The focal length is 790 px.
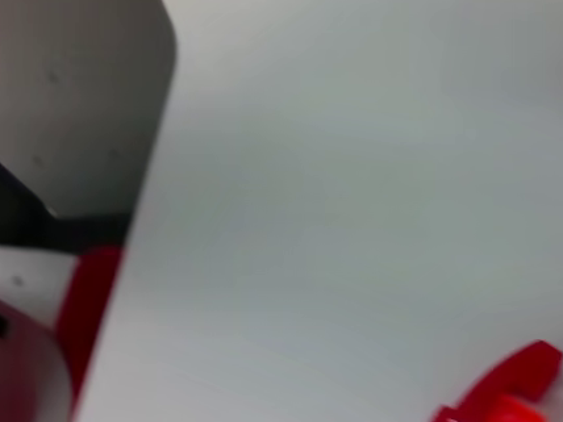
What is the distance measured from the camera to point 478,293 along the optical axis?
0.904ft

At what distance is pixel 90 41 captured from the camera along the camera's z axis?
78.9cm

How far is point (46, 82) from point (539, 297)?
26.91 inches

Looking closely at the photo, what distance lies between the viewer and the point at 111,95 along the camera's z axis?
2.871 ft

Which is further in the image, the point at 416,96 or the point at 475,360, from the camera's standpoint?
the point at 416,96

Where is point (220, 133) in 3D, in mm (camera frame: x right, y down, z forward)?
(-25, -31, 327)

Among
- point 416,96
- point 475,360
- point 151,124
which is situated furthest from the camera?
point 151,124

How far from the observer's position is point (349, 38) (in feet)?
1.088

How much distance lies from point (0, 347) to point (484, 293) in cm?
49.6

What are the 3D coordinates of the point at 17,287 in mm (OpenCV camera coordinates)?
(-280, 82, 874)

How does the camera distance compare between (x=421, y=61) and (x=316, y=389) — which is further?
(x=421, y=61)

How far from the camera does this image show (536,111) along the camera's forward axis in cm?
29.9

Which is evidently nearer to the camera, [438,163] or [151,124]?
[438,163]

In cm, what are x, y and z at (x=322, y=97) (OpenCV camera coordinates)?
(1.7, -4.6, 32.3)

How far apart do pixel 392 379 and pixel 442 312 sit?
0.029 meters

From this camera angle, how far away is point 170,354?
29.2 centimetres

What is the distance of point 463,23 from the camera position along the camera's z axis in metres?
0.322

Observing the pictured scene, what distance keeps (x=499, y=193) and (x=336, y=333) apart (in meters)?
0.079

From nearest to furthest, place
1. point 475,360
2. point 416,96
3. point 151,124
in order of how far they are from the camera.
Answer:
point 475,360
point 416,96
point 151,124

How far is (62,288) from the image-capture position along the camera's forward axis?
34.03 inches

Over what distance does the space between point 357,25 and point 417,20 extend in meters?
0.025

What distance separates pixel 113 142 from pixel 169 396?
0.713m

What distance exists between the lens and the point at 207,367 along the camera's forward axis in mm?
287
